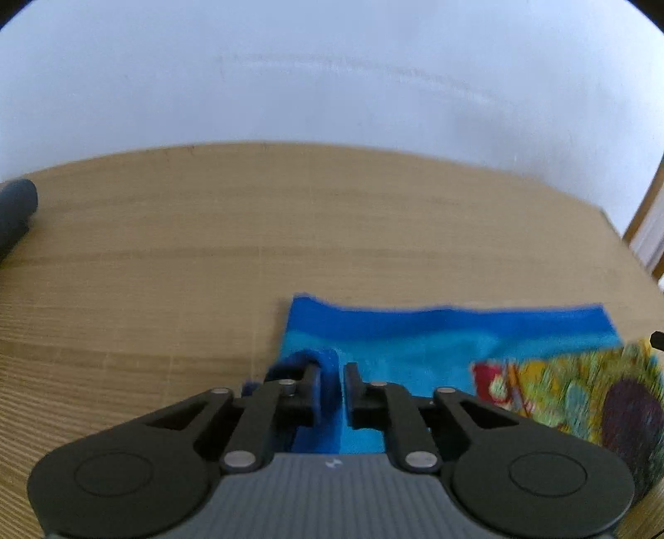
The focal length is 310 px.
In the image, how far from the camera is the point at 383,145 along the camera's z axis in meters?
0.525

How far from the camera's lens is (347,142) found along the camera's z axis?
20.28 inches

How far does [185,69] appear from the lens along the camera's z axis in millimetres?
364

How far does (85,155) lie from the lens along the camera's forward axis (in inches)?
16.76

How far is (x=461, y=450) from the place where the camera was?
66 millimetres

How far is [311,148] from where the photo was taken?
508mm

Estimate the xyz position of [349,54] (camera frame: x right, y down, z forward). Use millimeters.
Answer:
(28, -375, 392)

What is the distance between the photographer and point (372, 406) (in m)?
0.093

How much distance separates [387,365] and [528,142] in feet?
1.988

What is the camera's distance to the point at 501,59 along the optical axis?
0.390 m

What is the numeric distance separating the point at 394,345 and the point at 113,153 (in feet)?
1.940

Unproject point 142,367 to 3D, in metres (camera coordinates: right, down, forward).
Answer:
(-0.150, 0.063, 0.209)

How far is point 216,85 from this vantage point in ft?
1.309

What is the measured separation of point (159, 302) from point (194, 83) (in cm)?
37.7

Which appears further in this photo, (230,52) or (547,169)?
(547,169)

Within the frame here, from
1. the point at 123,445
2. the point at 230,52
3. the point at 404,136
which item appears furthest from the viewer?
the point at 404,136

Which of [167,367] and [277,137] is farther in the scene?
[277,137]

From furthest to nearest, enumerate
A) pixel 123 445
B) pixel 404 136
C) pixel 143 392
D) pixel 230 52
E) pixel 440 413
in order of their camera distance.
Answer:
1. pixel 404 136
2. pixel 230 52
3. pixel 143 392
4. pixel 440 413
5. pixel 123 445

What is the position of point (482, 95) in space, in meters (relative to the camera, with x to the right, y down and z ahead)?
(0.283, -0.363, 0.450)

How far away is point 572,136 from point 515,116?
0.192 meters

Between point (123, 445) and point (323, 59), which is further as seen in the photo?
point (323, 59)

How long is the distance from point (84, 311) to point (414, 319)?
316mm

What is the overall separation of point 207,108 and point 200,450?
20.78 inches
